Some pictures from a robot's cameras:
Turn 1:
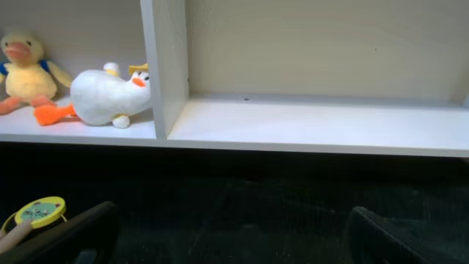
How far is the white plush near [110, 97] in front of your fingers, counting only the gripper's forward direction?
228 mm.

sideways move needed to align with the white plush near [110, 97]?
169 mm left.

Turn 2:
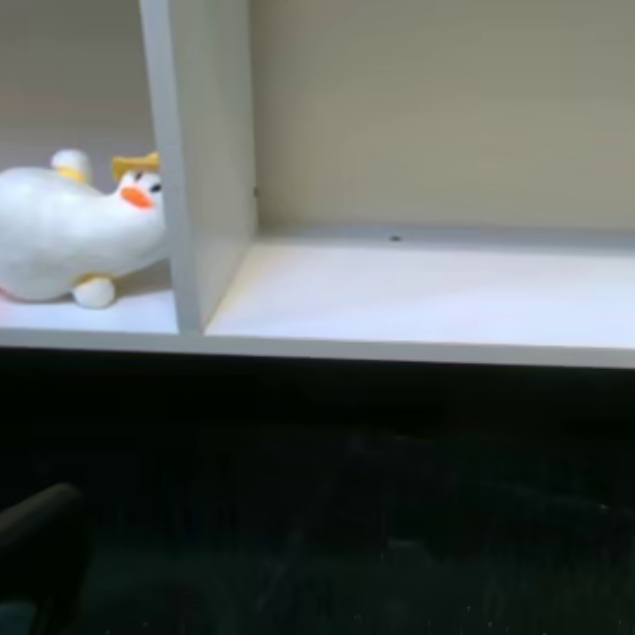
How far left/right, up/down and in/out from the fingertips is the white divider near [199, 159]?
91 mm left, 6 mm up and 232 mm forward.

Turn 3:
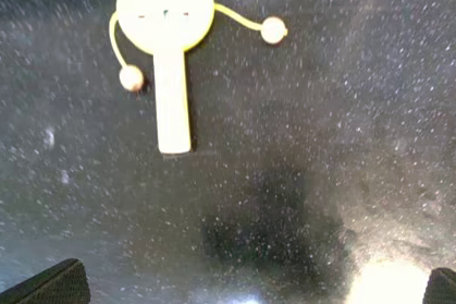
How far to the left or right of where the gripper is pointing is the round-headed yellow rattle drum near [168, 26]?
45 mm left.

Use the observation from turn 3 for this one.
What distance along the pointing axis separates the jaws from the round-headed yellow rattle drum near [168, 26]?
110 mm.

